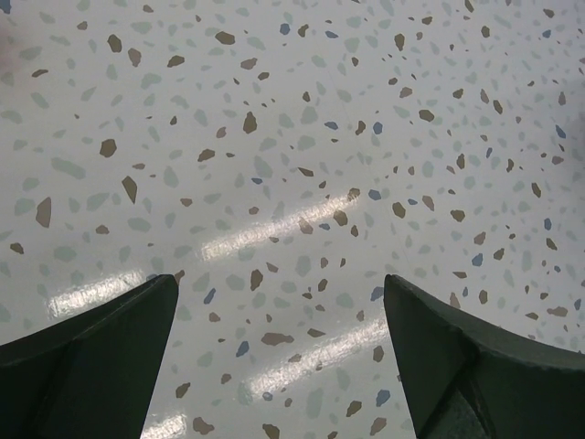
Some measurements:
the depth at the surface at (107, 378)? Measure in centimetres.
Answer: 9.3 centimetres
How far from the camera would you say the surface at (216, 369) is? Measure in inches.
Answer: 12.7 inches
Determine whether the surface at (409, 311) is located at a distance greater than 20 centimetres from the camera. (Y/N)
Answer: N
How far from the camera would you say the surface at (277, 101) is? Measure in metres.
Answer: 0.389 metres
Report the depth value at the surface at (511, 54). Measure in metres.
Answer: 0.491 metres
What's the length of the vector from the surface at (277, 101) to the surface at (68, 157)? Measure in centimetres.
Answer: 21.3 centimetres
